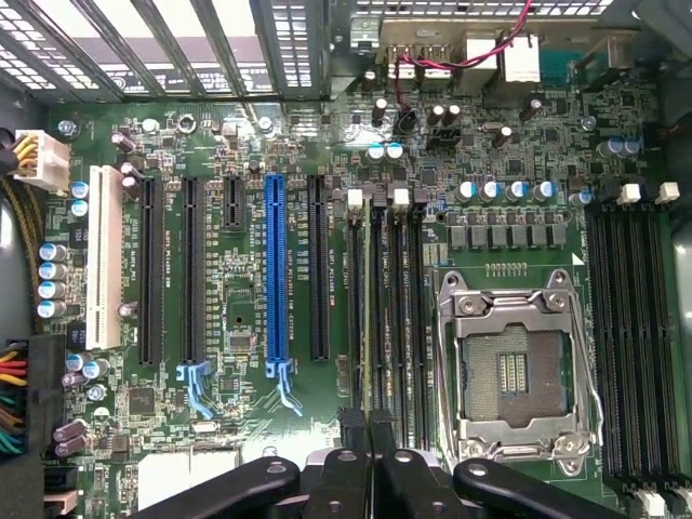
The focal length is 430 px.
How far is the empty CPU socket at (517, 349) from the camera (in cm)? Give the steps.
Physical size ≈ 8.3 cm
Endpoints: (517, 289), (519, 459)
Size in the image = √((519 - 517)² + (459 - 289)²) = 170 px
Depth = focal length · physical size / size in the image = 430 · 8.3 / 170 = 21.0 cm
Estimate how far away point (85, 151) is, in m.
0.214
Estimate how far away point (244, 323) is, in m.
0.210
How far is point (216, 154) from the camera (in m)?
0.217
